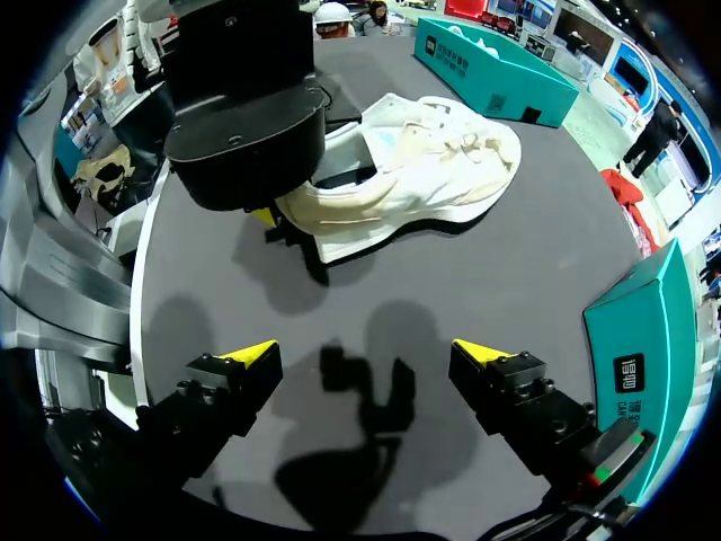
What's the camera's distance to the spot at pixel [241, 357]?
I'd say 0.081 metres.
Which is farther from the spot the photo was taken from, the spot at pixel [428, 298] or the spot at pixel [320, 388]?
That would be the spot at pixel [428, 298].
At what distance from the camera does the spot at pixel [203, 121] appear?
Close to 0.088 metres.
